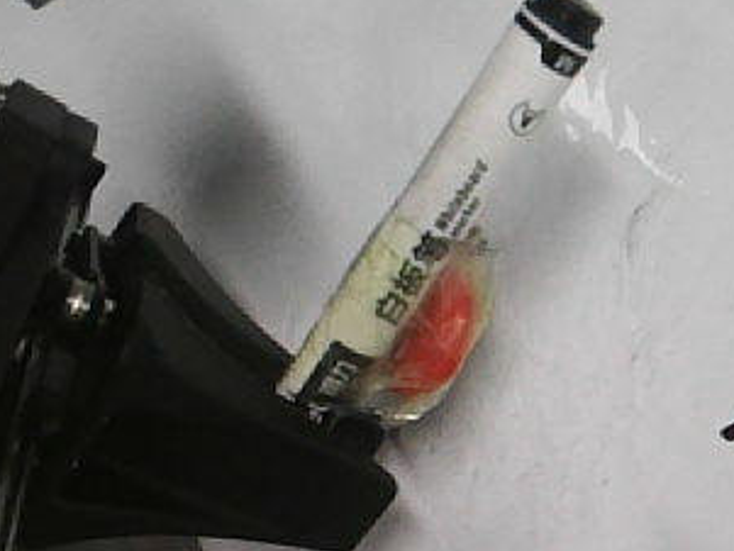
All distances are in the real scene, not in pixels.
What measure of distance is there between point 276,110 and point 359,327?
0.114m

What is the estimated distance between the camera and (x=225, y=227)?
0.344 meters

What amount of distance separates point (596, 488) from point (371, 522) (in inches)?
1.97

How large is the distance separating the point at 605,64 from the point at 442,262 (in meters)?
0.069

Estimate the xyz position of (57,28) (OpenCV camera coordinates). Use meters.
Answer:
(-0.101, -0.081, 0.419)

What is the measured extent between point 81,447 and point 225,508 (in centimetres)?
3.4

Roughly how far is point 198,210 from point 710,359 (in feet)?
0.546

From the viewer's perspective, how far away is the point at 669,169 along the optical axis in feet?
0.849

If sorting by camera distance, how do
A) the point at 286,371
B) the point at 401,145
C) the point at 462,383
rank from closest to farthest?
the point at 286,371
the point at 462,383
the point at 401,145

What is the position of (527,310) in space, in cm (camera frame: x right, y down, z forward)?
(3.7, 0.8, 27.4)

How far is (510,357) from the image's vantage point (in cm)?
27.4

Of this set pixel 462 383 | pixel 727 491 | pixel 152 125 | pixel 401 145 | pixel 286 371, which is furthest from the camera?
pixel 152 125

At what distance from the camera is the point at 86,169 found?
0.752ft

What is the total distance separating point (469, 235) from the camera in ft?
0.842

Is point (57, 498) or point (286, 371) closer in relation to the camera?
point (57, 498)

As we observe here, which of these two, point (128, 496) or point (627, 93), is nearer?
point (128, 496)

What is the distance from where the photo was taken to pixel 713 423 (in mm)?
239

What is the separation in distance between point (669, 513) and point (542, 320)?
0.178 feet

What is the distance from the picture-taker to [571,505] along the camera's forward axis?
255mm

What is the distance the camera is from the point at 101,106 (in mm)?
392

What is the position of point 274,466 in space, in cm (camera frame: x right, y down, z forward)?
(-1.9, 3.9, 24.5)

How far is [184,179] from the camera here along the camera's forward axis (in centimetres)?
36.0

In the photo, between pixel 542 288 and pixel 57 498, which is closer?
pixel 57 498
